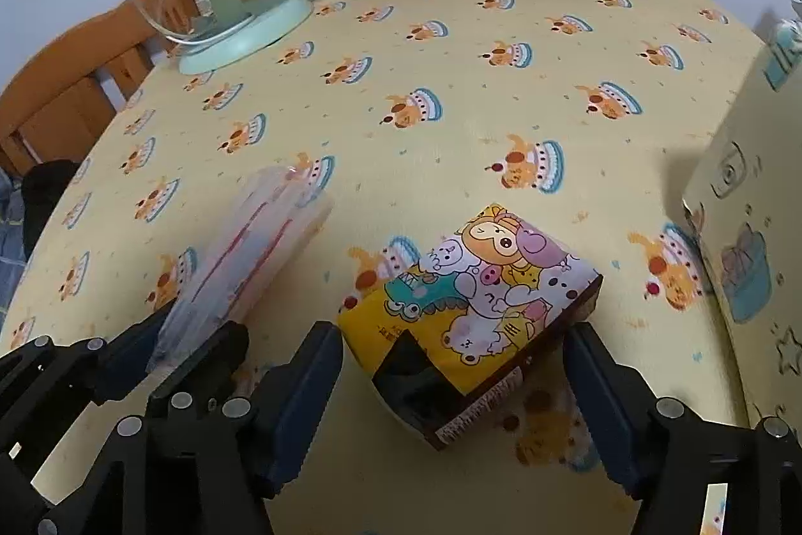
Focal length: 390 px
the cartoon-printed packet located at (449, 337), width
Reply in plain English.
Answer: Width-wise, the cartoon-printed packet located at (449, 337) comes in at 4.9 cm.
